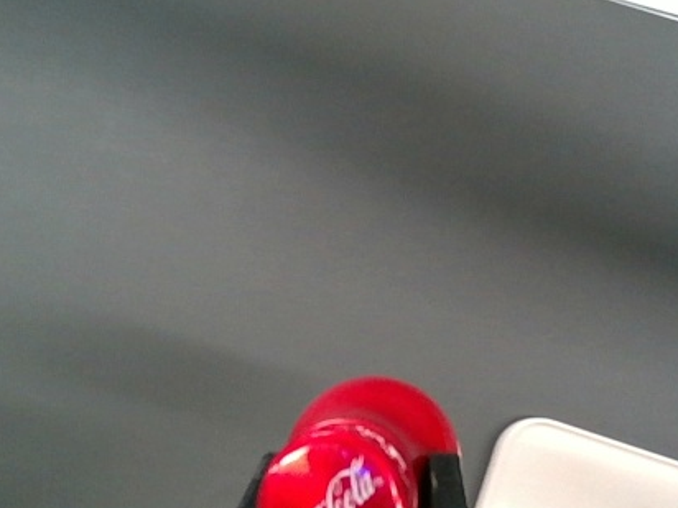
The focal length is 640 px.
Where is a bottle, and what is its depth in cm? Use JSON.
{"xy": [339, 490], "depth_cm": 11.5}
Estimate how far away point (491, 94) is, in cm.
52.8
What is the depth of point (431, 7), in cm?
53.0
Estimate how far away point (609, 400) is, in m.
0.521
